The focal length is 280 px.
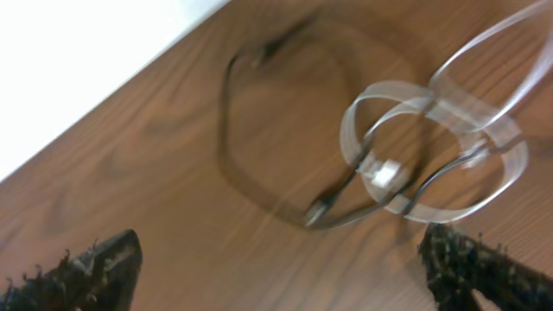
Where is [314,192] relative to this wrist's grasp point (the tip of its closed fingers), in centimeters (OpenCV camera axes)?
(4.3, 0.4, 19.5)

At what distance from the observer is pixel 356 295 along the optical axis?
0.882 feet

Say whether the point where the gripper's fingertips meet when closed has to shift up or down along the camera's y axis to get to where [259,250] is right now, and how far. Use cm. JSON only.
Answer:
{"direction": "down", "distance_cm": 6.5}

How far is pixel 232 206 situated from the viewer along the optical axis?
30.2cm

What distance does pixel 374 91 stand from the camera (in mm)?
295

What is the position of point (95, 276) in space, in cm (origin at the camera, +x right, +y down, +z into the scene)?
(-4.6, 3.2, 7.2)

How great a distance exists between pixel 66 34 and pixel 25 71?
0.176 ft

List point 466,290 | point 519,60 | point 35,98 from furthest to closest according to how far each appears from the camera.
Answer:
1. point 35,98
2. point 519,60
3. point 466,290

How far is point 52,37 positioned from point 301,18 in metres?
0.251

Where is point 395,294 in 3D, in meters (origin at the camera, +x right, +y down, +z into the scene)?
(0.115, 0.132, 0.264)

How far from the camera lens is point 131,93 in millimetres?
344

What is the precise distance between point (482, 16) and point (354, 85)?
0.148m

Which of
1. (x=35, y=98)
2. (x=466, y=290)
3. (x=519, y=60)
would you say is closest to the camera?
(x=466, y=290)

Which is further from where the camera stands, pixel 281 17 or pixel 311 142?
pixel 281 17

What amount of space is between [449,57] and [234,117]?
0.235 meters

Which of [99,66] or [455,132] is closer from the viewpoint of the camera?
[455,132]

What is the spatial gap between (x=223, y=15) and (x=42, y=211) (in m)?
0.325

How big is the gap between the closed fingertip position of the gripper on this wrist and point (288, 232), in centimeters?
19.9

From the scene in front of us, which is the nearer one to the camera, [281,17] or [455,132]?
[455,132]

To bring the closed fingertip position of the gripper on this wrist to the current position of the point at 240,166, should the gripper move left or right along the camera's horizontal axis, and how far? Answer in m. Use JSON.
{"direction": "left", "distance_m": 0.036}

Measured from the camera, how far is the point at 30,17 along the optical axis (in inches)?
9.30

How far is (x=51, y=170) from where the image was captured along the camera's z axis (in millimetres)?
347

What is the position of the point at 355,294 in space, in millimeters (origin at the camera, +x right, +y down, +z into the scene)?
(79, 135, 269)

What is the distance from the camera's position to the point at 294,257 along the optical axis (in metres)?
0.284

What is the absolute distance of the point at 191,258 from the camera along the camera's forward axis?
0.301 meters

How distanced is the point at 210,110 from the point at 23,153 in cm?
24.1

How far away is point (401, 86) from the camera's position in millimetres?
291
